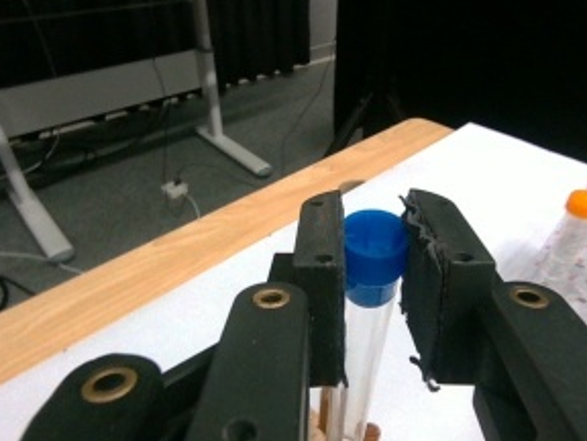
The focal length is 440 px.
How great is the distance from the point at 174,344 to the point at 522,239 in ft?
1.140

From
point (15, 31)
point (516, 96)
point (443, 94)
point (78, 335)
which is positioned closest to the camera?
point (78, 335)

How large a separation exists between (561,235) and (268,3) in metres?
2.383

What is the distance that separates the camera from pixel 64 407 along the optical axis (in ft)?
0.186

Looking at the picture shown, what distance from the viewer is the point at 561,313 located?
0.209 feet

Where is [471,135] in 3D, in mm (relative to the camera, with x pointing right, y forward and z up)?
(263, 629, 125)

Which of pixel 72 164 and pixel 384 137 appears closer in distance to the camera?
pixel 384 137

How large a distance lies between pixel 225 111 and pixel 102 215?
0.923m

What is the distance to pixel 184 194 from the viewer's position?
1.613 meters

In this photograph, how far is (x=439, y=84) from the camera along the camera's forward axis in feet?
4.295

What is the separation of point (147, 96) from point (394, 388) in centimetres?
166.5

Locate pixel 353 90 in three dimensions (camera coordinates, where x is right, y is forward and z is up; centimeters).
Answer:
(22.3, 160.0, 47.4)

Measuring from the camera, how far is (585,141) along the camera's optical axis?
37.27 inches

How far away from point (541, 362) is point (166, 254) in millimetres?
440

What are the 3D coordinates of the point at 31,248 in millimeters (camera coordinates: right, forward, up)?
(-807, 1444, -85)

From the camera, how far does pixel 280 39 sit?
252.0cm

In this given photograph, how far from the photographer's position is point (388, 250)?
92mm

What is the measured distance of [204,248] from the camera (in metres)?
0.470

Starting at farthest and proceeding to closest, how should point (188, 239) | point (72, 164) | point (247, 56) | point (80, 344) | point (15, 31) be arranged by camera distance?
1. point (247, 56)
2. point (72, 164)
3. point (15, 31)
4. point (188, 239)
5. point (80, 344)

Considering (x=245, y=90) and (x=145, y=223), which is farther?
(x=245, y=90)

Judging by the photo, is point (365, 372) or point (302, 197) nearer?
point (365, 372)

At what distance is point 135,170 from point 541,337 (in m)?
1.867

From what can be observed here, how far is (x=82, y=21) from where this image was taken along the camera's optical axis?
1.786m
